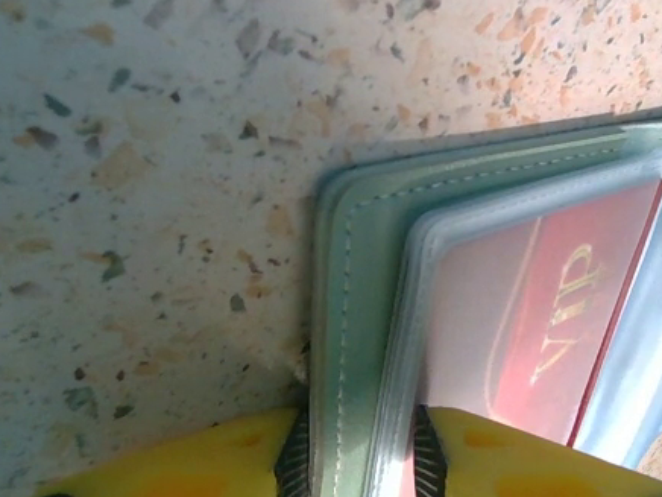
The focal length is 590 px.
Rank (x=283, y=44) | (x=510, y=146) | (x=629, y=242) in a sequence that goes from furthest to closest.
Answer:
(x=629, y=242), (x=510, y=146), (x=283, y=44)

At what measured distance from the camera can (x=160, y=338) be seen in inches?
2.83

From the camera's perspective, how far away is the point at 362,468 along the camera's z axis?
0.316ft

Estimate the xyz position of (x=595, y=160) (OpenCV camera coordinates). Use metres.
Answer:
(0.043, -0.014, 0.094)

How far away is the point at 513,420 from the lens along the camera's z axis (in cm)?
11.2

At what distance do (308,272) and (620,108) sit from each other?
6.0 centimetres

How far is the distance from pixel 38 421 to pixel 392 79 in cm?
5.7

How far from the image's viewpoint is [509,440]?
7.6cm

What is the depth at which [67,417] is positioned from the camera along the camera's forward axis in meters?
0.071

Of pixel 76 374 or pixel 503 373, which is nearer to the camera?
pixel 76 374

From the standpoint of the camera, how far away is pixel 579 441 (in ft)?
0.451

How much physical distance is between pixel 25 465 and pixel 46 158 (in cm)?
3.9

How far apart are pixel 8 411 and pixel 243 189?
0.035m

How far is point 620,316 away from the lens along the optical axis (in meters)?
0.117

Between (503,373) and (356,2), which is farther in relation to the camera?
(503,373)

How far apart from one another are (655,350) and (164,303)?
0.395 feet

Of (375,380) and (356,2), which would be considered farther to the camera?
(375,380)

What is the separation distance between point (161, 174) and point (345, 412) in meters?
0.046

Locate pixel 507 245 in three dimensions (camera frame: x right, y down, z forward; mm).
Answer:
(26, 0, 85)

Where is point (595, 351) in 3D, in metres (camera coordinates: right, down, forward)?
(0.054, 0.021, 0.118)

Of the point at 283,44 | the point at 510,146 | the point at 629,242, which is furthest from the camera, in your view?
the point at 629,242

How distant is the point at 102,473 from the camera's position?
6.9 cm

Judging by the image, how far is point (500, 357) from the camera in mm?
98
